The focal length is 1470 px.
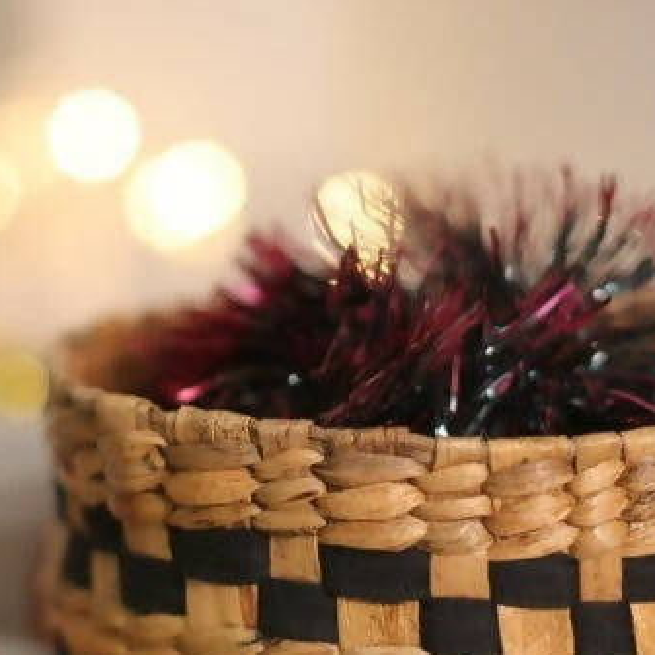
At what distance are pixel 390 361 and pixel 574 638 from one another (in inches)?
4.5

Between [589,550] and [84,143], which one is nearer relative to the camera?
[589,550]

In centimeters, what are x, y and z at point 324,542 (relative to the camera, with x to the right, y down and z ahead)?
(0, 7, 48)

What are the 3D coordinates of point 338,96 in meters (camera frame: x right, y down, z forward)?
(0.01, -0.18, 1.14)

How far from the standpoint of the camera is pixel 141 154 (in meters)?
1.11

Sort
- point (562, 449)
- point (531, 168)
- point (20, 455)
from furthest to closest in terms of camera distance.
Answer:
1. point (531, 168)
2. point (20, 455)
3. point (562, 449)

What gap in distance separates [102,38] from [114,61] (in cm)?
2

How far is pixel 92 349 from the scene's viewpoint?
2.19ft

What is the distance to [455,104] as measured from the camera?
109 cm

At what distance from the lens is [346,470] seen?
0.47 meters

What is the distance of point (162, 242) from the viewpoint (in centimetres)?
112

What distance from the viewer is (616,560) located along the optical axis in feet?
1.57

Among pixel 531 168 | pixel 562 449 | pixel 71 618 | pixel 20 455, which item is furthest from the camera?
pixel 531 168

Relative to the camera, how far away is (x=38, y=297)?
1.11m

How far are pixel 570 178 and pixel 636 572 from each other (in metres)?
0.19

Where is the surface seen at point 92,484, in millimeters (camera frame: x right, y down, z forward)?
(-86, 58, 536)

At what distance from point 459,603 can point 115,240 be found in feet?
2.29

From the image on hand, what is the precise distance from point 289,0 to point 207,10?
0.06 metres

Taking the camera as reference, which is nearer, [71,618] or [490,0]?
[71,618]

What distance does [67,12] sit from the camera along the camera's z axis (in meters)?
1.08

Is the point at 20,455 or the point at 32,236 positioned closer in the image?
the point at 20,455

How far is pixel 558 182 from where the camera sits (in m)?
0.97

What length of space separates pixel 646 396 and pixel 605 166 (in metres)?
0.52
